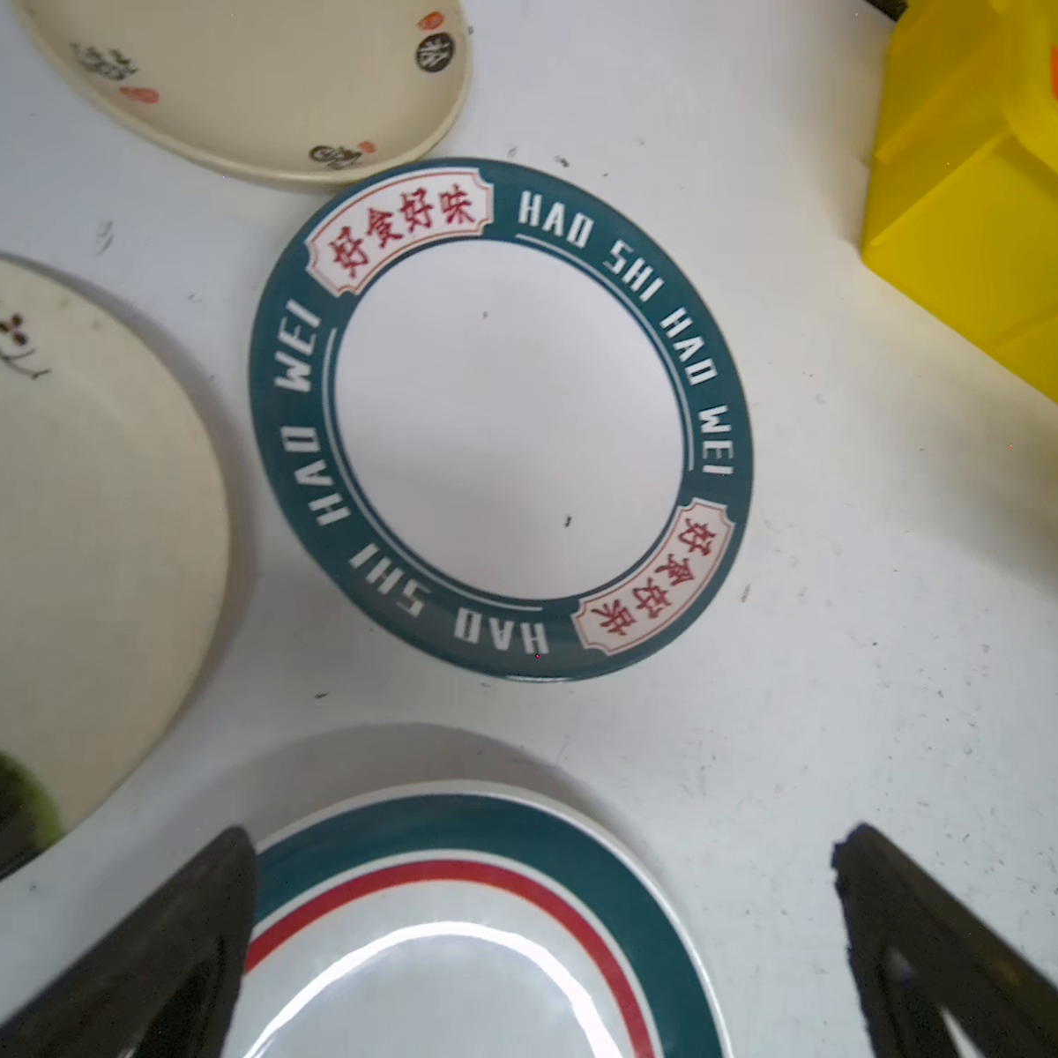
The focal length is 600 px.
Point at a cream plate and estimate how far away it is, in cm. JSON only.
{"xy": [279, 90], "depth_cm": 21.8}
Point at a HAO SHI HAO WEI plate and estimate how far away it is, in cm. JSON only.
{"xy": [503, 435], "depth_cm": 21.7}
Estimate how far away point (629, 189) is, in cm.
27.6
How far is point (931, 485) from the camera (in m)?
0.30
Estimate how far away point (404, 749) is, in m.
0.18
